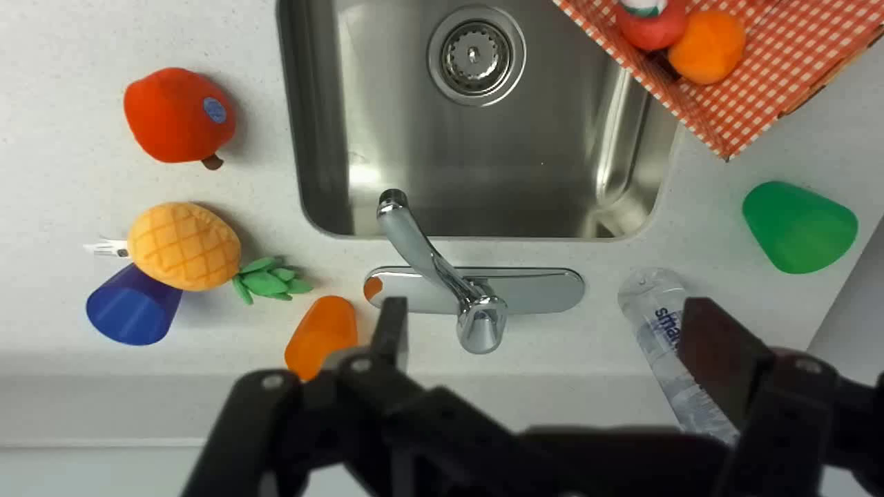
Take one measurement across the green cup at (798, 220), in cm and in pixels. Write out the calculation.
True span ≈ 8.2 cm
Opposite edges: (777, 268), (812, 190)
Span in the image = √((812 - 777)² + (268 - 190)²) = 85 px
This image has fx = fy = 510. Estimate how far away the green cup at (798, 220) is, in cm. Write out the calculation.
Depth = focal length × true span / span in the image = 510 × 8.2 / 85 = 49.2 cm
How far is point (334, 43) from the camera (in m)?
0.574
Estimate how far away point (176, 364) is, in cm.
65.1
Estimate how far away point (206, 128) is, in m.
0.427
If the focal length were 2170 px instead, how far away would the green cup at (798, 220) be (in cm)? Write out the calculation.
Depth = focal length × true span / span in the image = 2170 × 8.2 / 85 = 209.3 cm
